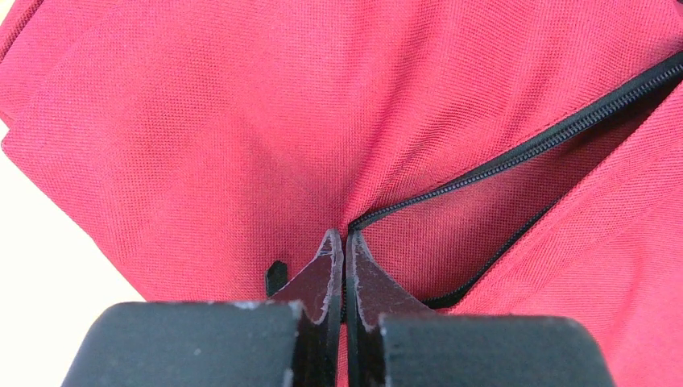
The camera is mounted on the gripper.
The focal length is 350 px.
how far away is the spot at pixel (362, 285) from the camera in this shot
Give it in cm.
Roughly 8.8 cm from the viewpoint.
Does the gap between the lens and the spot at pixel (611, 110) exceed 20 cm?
no
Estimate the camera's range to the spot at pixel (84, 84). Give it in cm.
12.6 cm.
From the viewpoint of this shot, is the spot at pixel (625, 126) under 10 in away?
yes
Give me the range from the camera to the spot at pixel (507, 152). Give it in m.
Roughly 0.135 m.
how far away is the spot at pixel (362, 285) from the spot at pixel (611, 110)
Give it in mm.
Around 113 mm, point to point.
